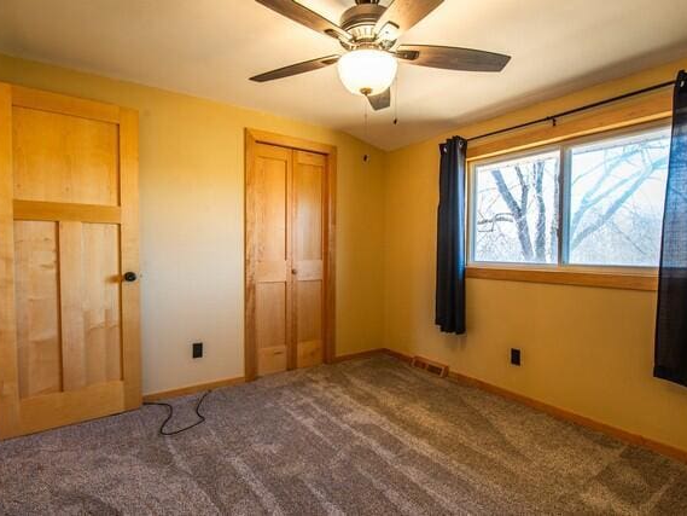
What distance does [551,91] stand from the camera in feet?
8.29

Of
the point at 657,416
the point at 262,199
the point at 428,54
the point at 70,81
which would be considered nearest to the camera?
the point at 428,54

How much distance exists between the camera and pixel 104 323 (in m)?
2.54

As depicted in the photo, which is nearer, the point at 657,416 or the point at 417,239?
the point at 657,416

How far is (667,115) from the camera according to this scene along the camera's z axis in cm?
209

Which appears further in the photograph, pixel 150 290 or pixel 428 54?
pixel 150 290

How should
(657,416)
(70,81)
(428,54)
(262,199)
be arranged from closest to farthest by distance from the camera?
(428,54), (657,416), (70,81), (262,199)

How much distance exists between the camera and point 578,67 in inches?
87.7

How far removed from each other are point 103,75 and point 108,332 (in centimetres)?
178

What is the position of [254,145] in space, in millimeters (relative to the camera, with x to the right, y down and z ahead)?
(-771, -973, 3226)

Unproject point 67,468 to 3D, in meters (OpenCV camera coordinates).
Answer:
(-1.45, 1.10, 1.98)

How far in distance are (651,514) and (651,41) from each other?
2.33 meters

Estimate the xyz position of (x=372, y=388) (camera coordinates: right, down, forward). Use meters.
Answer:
(0.24, 1.08, 3.08)

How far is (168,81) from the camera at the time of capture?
271cm

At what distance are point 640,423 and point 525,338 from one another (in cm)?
82

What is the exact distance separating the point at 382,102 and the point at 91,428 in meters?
2.71

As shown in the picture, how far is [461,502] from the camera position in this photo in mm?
1702

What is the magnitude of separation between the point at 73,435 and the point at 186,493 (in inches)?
41.8

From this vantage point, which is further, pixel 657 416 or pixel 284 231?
pixel 284 231

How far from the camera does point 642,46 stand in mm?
1980

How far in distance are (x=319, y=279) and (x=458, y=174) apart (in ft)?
5.35

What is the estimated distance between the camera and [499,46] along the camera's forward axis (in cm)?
208

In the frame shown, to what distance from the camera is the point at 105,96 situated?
263cm
